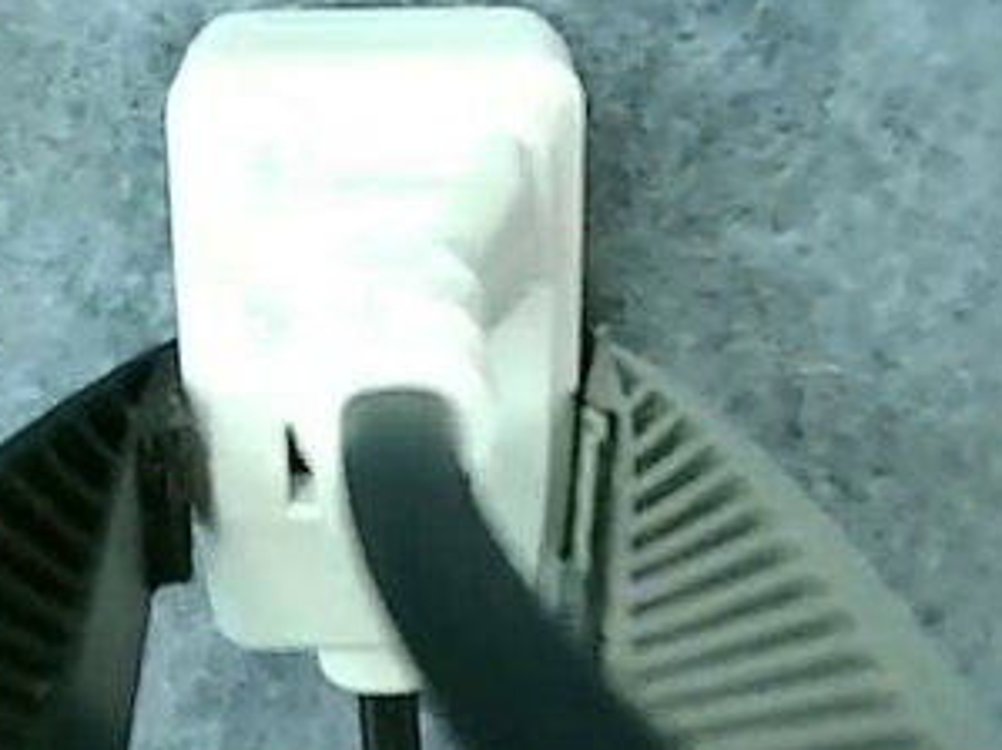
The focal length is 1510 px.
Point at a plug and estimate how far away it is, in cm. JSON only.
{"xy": [377, 215], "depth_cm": 10.8}
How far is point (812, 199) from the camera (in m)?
0.12
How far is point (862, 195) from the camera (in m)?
0.12
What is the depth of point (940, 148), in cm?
12.1
